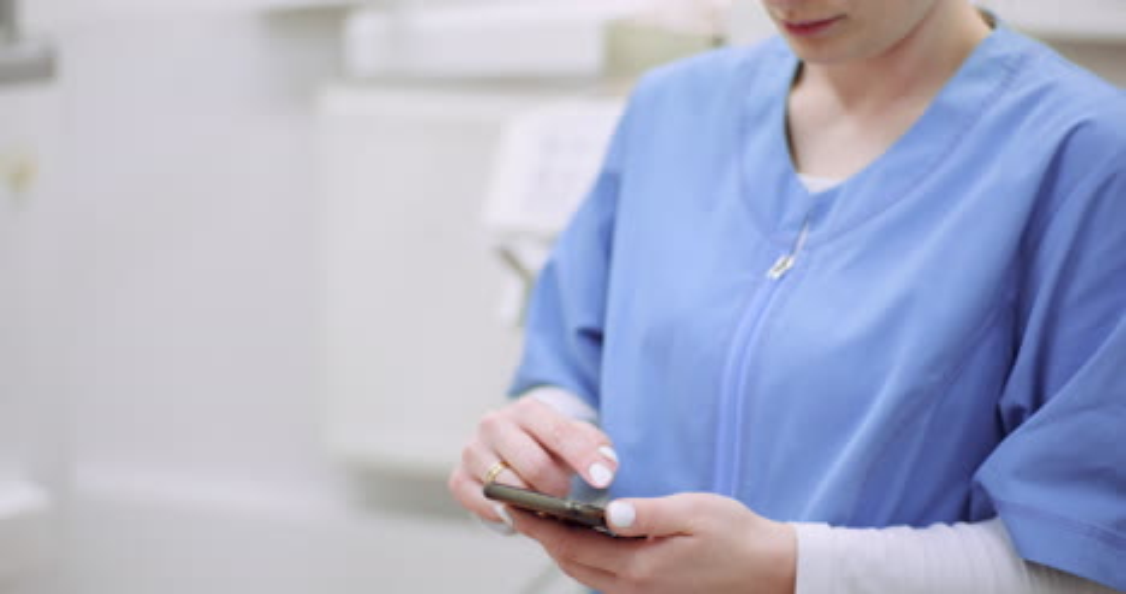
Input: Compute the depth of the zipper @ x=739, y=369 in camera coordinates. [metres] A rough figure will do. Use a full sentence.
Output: In camera coordinates, the zipper @ x=739, y=369 has a depth of 1.4 metres.
